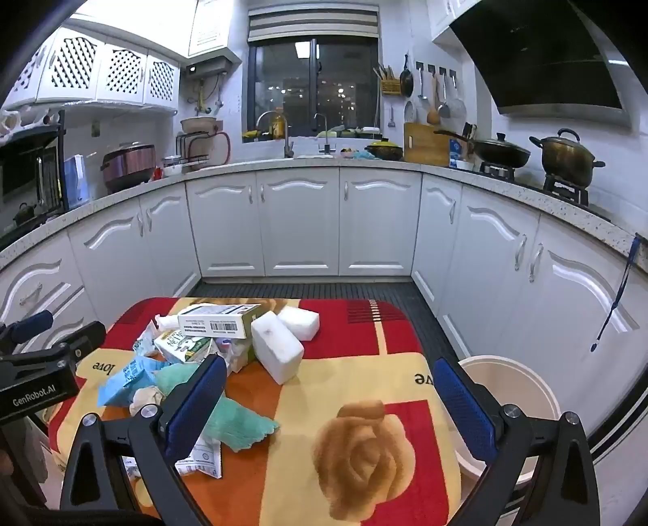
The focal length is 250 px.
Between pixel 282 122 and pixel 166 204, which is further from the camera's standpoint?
pixel 282 122

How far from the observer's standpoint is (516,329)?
55.7 cm

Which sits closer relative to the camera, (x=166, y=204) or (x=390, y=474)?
(x=390, y=474)

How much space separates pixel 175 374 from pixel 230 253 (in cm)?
137.0

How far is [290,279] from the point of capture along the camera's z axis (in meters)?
1.560

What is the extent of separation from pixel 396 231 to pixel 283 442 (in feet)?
4.442

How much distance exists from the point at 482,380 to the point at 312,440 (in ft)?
1.257

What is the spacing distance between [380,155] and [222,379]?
1.671 meters

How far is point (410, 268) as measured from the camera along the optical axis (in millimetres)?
1516

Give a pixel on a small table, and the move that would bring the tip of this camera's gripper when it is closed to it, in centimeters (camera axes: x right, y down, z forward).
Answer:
[365,372], offset (5.0, 7.4, 17.9)

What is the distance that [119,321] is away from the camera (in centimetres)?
38.8

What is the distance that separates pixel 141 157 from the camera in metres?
0.862

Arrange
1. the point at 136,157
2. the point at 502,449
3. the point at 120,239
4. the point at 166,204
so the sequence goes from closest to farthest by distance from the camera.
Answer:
the point at 502,449
the point at 120,239
the point at 136,157
the point at 166,204

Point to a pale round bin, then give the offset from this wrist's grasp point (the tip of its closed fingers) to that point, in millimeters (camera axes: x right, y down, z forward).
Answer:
(510, 389), offset (379, 172, 248)

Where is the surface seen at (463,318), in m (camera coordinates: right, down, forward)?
(0.546, 0.122, 0.885)

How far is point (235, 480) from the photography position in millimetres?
177

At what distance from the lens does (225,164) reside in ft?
5.450

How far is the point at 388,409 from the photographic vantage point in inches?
10.12

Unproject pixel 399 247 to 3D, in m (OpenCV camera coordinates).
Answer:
(0.442, -0.240, 1.454)
